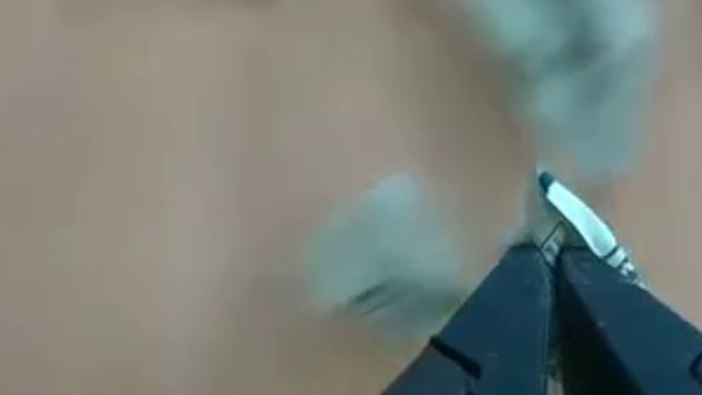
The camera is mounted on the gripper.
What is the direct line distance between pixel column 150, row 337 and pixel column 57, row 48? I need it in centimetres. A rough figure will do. Roughly 6 cm
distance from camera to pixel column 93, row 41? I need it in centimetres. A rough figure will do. Roughly 17 cm
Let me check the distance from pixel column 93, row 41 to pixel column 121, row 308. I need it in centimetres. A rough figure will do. Roughly 6 cm
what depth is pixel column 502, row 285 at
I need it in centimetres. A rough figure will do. Roughly 9 cm
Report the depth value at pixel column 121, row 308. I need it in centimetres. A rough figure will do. Roughly 16 cm
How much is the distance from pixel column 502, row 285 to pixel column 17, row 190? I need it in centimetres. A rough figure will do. Roughly 11 cm
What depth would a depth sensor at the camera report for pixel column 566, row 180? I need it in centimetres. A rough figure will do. Roughly 17 cm
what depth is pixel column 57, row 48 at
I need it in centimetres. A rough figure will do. Roughly 17 cm
